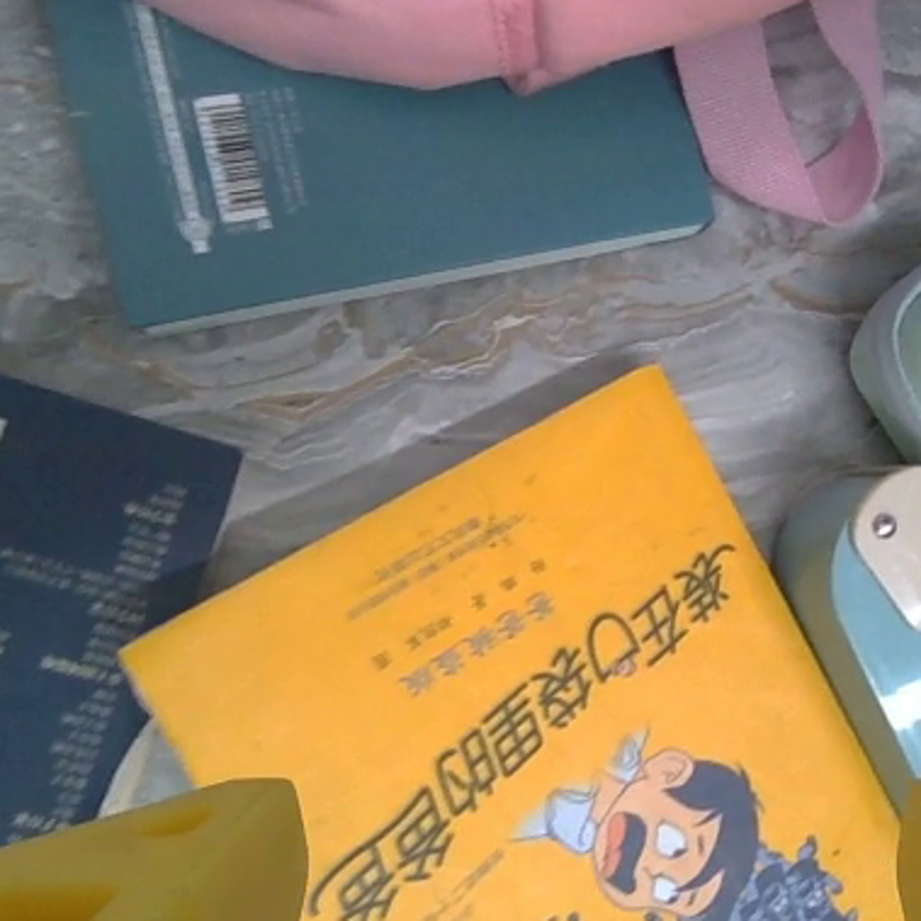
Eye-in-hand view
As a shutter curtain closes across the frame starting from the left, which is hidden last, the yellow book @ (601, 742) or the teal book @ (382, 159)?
The yellow book.

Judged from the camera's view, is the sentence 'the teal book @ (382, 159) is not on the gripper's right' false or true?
True.

